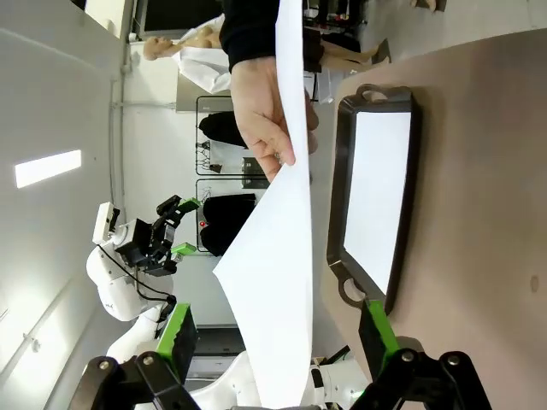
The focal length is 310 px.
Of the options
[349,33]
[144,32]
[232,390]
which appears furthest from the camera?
[144,32]

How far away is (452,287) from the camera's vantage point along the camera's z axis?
13.27 inches

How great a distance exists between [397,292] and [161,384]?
0.46m

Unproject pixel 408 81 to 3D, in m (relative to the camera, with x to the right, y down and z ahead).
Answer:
(0.204, -0.203, 0.414)

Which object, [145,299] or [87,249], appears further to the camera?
[87,249]

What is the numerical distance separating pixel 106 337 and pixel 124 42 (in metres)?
3.95

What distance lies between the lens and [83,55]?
8.046 ft

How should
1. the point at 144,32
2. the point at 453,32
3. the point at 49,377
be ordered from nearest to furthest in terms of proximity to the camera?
the point at 453,32, the point at 49,377, the point at 144,32

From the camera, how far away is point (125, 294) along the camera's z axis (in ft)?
1.85

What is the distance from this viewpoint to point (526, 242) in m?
0.22

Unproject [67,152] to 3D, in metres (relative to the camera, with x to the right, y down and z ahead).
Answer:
(-2.026, -0.602, 2.505)

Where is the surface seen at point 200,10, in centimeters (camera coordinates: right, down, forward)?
(-106.9, -291.6, 366.5)

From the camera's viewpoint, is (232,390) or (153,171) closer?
(232,390)

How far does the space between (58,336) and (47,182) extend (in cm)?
136.4

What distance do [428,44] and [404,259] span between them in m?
1.70

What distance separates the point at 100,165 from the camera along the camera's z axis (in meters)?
3.41

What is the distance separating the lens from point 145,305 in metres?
0.61

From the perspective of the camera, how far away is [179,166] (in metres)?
4.21

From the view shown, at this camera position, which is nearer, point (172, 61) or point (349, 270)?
point (349, 270)

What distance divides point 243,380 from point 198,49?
183.2cm

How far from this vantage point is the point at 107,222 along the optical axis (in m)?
0.49

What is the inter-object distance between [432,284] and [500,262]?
12.9 cm

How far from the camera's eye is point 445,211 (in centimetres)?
35.3
